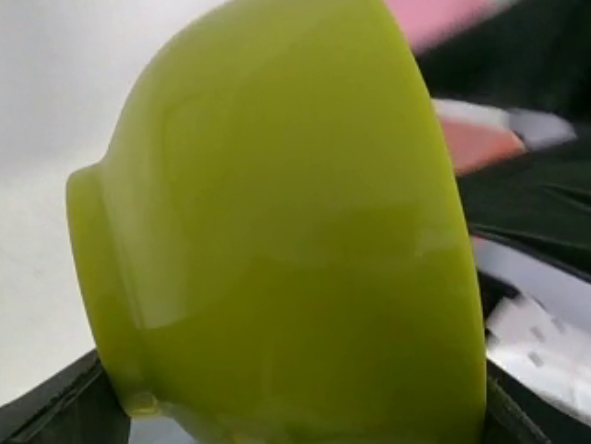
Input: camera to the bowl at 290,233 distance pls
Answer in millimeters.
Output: Estimated at 103 mm.
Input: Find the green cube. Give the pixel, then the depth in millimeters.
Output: There isn't a green cube in this view.
